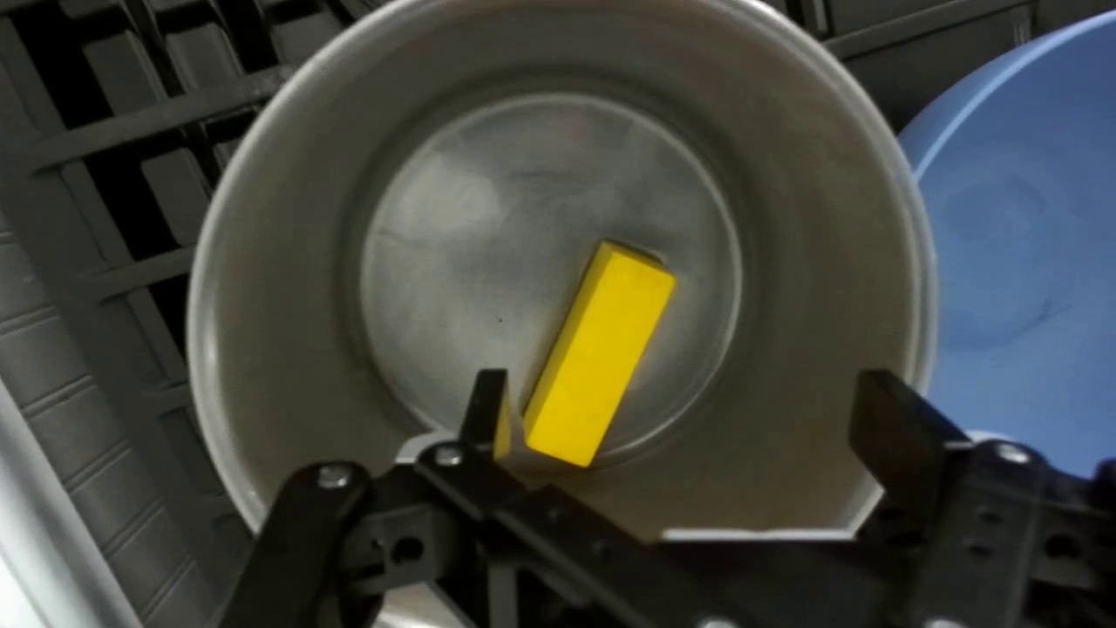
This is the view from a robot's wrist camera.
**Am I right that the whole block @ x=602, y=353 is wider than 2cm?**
Yes

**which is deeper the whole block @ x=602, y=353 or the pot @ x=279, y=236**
whole block

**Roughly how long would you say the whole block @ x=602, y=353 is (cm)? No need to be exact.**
8

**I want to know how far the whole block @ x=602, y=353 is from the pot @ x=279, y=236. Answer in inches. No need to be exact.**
4

